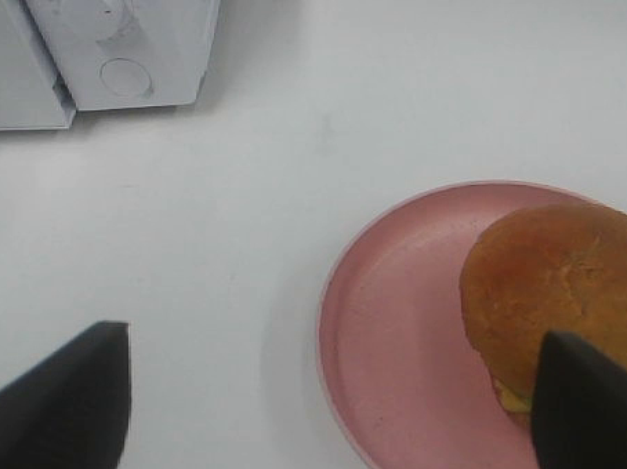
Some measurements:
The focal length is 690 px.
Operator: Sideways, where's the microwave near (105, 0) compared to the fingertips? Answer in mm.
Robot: 142 to the left
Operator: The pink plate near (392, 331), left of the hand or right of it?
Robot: right
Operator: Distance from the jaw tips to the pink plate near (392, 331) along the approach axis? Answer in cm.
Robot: 22.3
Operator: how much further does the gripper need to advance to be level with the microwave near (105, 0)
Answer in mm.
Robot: 363
